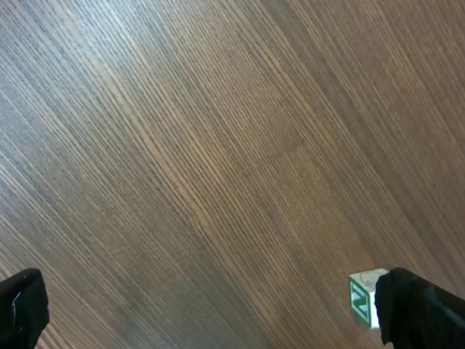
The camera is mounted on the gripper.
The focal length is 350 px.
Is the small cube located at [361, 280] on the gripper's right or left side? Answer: The small cube located at [361, 280]? right.
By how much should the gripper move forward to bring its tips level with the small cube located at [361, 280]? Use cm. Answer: The small cube located at [361, 280]: 12.8 centimeters.
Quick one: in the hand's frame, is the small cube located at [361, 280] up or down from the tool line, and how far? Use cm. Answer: Shift 12.4 centimeters down.
